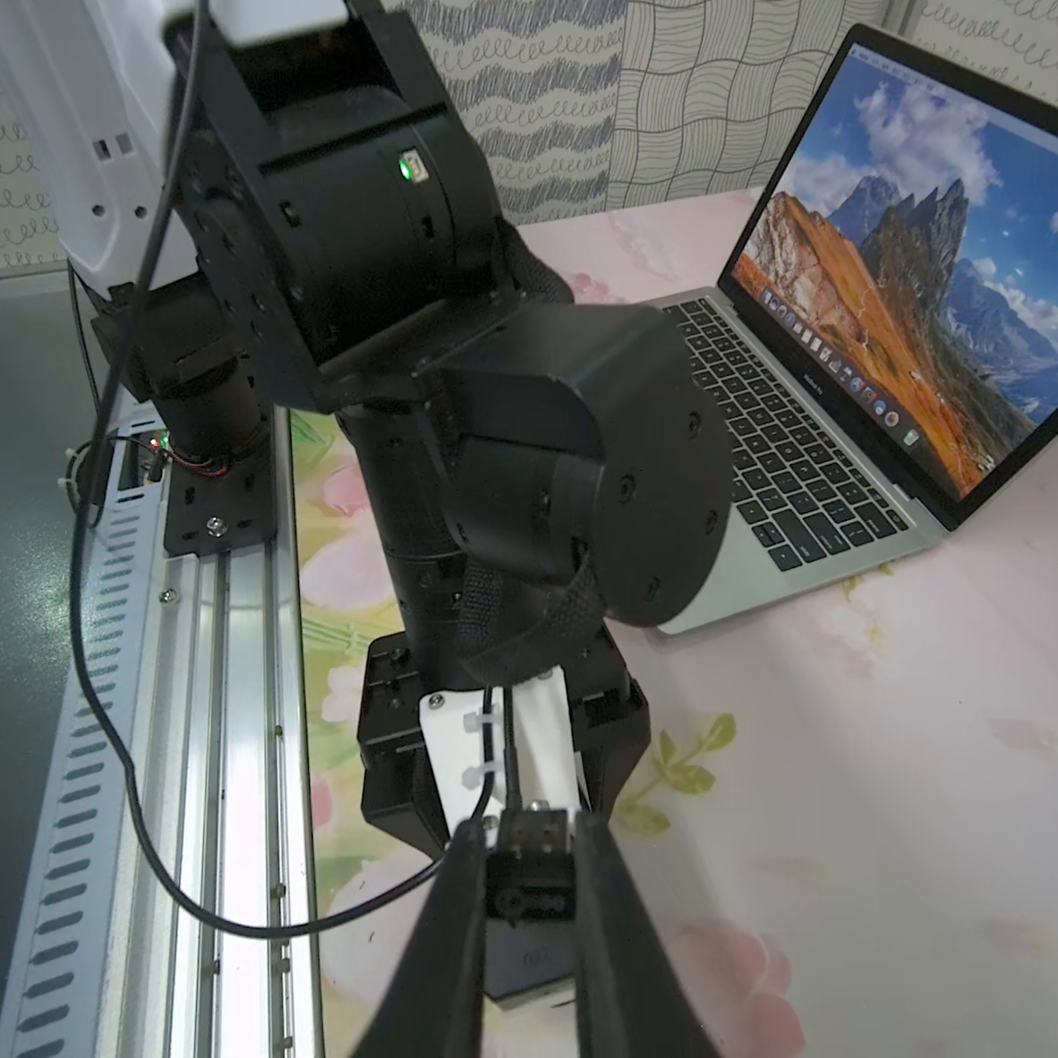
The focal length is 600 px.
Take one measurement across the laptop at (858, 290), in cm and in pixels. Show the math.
Physical size: about 29.3 cm
Edge pixels: (764, 188), (1021, 468)
Size in the image = sqrt((1021 - 764)^2 + (468 - 188)^2) = 380 px
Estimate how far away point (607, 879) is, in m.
0.079
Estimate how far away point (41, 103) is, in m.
0.271
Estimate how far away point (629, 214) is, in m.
0.694
